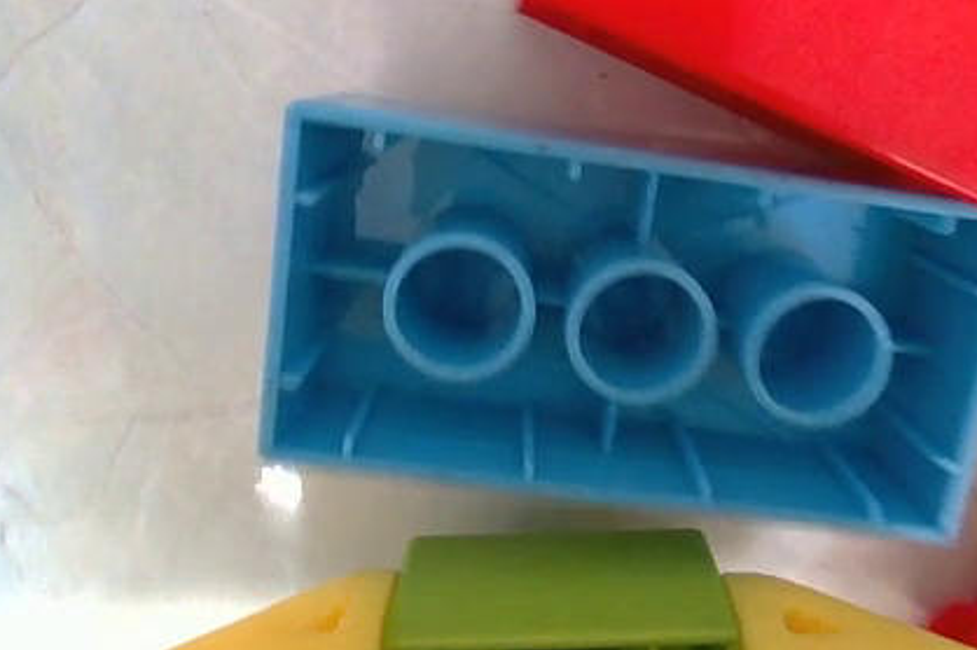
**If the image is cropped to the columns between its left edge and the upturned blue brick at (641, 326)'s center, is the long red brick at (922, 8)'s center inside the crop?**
no

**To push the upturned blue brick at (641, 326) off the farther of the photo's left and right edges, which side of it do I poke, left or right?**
right

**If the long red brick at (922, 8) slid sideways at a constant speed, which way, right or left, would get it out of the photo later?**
left

